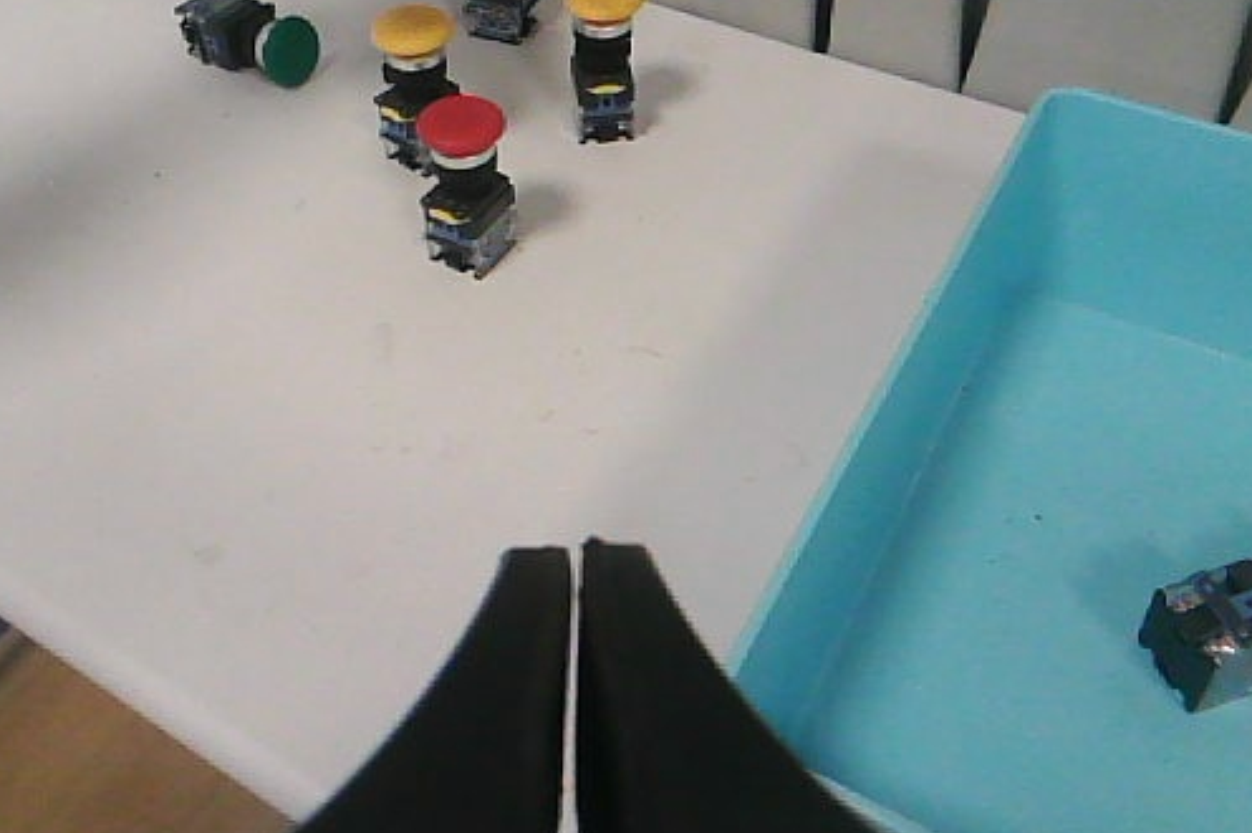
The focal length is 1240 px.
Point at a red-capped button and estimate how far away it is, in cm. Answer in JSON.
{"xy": [463, 124], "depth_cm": 53.8}
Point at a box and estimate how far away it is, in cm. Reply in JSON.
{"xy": [1129, 397], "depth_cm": 51.3}
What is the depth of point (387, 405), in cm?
52.7
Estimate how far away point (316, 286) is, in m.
0.58
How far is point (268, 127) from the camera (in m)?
0.67
